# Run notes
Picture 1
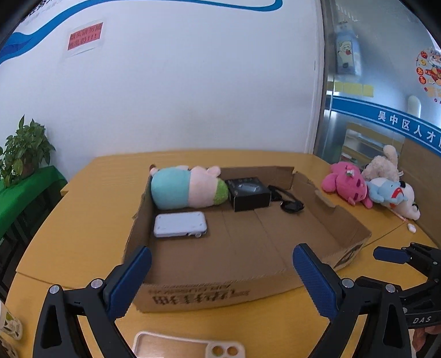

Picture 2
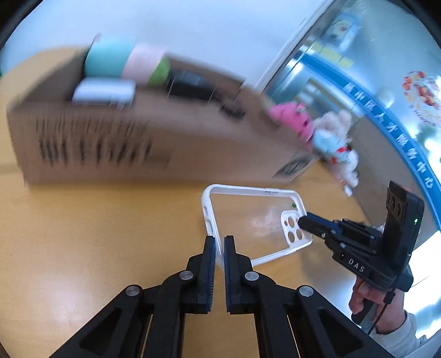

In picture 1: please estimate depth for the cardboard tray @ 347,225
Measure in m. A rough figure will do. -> 0.32
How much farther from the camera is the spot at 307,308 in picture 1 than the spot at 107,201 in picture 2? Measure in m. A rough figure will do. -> 0.06
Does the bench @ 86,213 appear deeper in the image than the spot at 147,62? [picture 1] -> no
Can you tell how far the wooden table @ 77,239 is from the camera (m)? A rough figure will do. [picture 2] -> 0.11
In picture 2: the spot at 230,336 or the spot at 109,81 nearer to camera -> spot at 230,336
